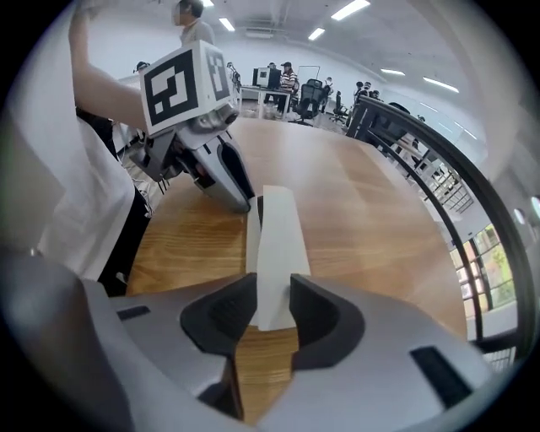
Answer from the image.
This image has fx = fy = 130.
Q1. Could you estimate how far the spot at pixel 250,114 is from the camera in centimeters?
A1. roughly 292.7 centimetres

Q2. How far does the camera sit from the spot at pixel 337,261 in centimeters?
A2. roughly 17.1 centimetres

Q3. What's the distance to the spot at pixel 302,202 from the camera position in centimeters?
A3. roughly 23.2 centimetres

Q4. Who is nearer to the camera, the spot at pixel 254,211 or the spot at pixel 262,148?
A4. the spot at pixel 254,211

